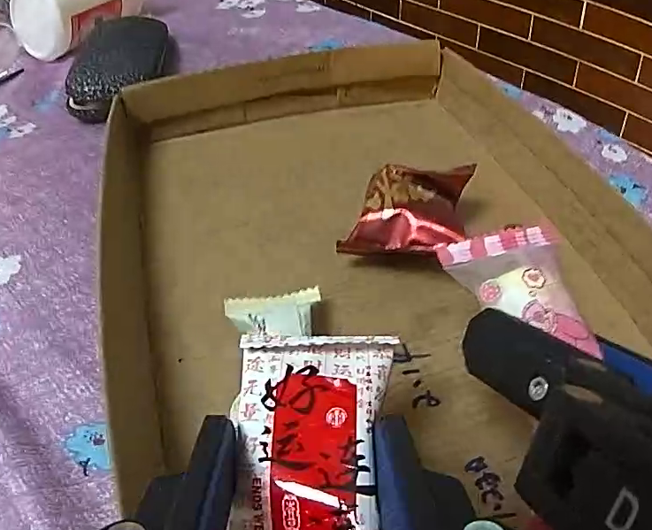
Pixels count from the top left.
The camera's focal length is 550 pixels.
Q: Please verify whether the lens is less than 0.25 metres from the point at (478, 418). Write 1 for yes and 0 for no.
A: 1
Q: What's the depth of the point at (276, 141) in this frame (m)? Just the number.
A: 0.304
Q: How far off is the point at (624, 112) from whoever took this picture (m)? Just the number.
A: 0.780
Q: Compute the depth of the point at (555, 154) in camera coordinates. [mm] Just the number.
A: 250
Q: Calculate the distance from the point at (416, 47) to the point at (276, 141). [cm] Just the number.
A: 10.8
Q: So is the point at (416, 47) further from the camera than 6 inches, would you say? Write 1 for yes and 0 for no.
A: 1
